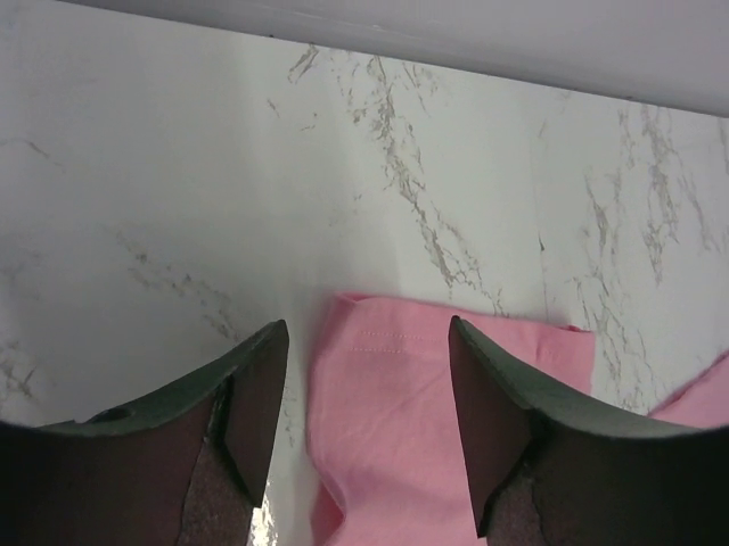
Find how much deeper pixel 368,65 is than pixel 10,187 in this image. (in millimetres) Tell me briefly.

Subtracting the depth of pixel 10,187 from that of pixel 368,65 gives 67 millimeters.

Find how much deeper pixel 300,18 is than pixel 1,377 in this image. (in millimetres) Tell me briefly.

Subtracting the depth of pixel 1,377 from that of pixel 300,18 gives 48 millimeters.

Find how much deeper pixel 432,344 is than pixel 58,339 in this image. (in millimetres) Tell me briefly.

Subtracting the depth of pixel 58,339 from that of pixel 432,344 gives 80 millimeters.

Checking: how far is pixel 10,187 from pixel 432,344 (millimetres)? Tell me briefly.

From pixel 10,187 to pixel 432,344 it is 158 millimeters.

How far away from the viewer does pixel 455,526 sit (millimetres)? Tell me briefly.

The estimated depth of pixel 455,526 from the camera is 208 millimeters.

